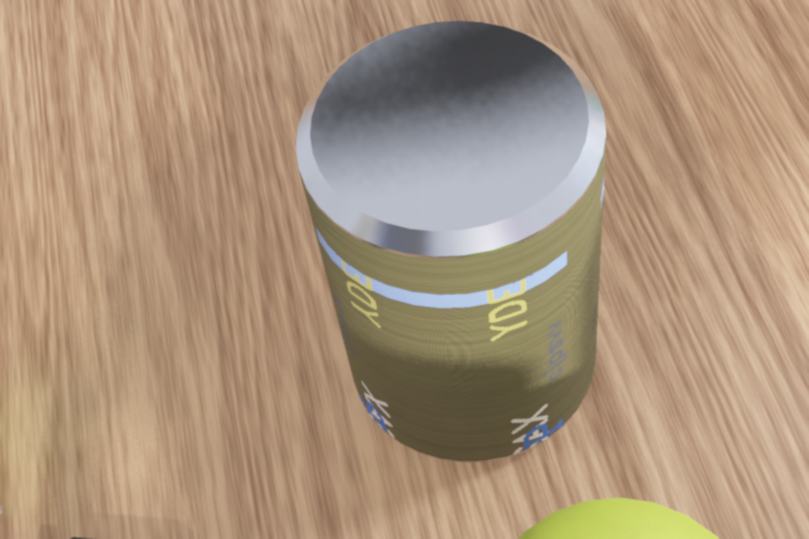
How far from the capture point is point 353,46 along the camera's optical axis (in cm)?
47.3

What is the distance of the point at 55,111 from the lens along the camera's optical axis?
46.9cm

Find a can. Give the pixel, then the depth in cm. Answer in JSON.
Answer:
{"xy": [460, 232], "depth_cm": 28.2}

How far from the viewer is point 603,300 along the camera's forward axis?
39.8 cm

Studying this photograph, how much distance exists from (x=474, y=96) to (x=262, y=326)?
0.132 m

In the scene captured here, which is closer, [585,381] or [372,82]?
[372,82]

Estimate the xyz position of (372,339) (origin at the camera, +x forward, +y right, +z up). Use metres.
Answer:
(0.327, -0.008, -0.018)

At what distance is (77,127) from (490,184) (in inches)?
8.87

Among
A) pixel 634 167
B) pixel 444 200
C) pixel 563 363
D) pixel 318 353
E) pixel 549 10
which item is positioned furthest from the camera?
pixel 549 10

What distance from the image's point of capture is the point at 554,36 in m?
0.466

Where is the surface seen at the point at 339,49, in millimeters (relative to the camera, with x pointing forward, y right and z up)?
(473, -24, 82)

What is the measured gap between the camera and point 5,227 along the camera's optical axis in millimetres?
439

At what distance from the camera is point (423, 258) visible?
0.933 ft

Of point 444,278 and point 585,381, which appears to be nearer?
point 444,278

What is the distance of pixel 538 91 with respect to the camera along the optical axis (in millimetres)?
303

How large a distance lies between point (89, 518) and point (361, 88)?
156mm

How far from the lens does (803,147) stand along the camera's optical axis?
42.5 cm

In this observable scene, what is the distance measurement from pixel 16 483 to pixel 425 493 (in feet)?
0.404
